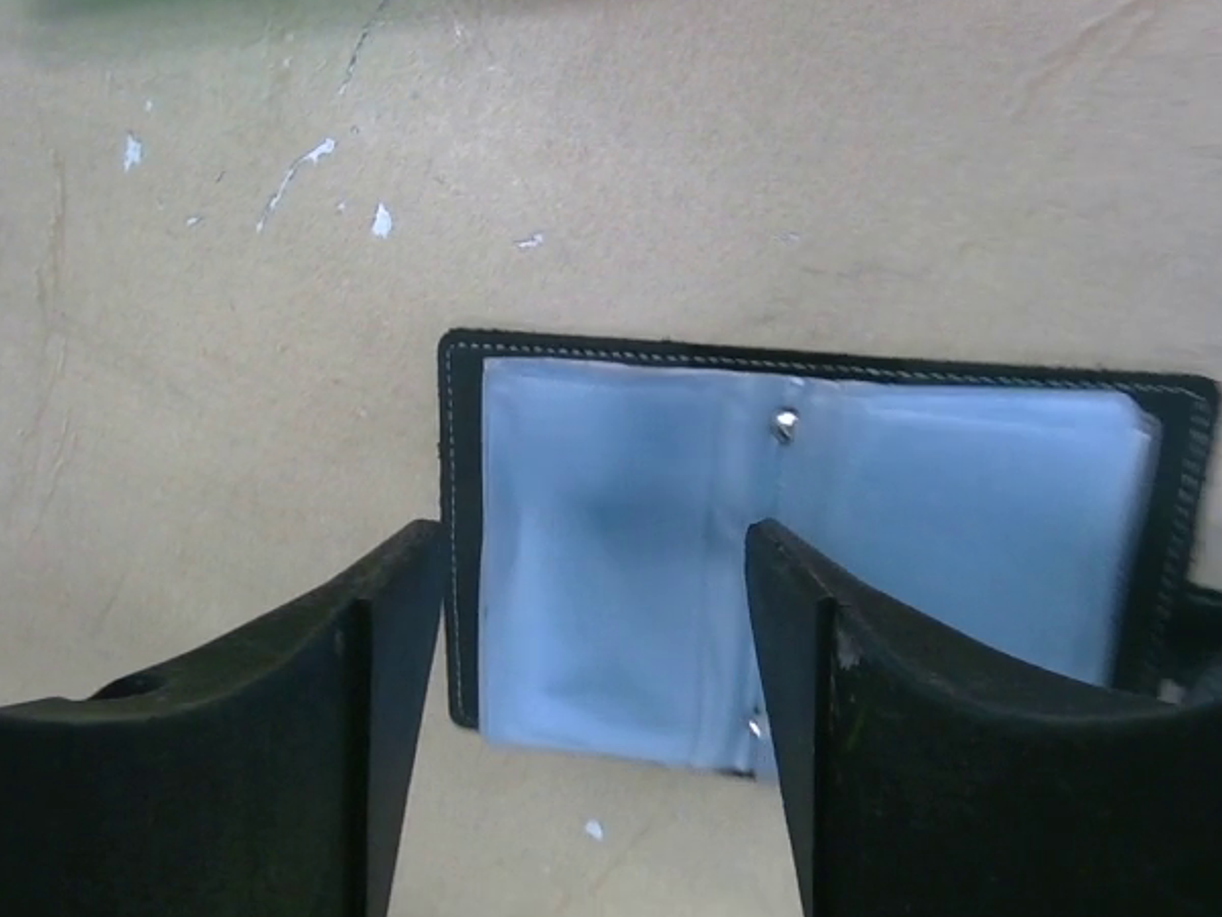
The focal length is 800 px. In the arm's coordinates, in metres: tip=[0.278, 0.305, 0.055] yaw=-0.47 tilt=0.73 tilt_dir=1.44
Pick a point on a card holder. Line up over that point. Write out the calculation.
Card holder: at (1019, 502)
Where the gripper would land: (639, 491)
Offset right in the image ≈ 0.079 m
Offset up in the image ≈ 0.003 m
Image right, in the arm's axes = (cos(yaw), sin(yaw)) = (cos(-0.47), sin(-0.47)) = (0.892, -0.453)
Image up, in the arm's axes = (-sin(yaw), cos(yaw)) = (0.453, 0.892)
Move = offset right × image right + offset up × image up = 0.079 × (0.892, -0.453) + 0.003 × (0.453, 0.892) = (0.072, -0.033) m
Target = tip + move = (0.278, 0.305) + (0.072, -0.033) = (0.350, 0.272) m
Length of the move = √(0.072² + (-0.033)²) = 0.079 m
Lined up to begin with (within 0.02 m)? 0.079 ≥ 0.02, so no
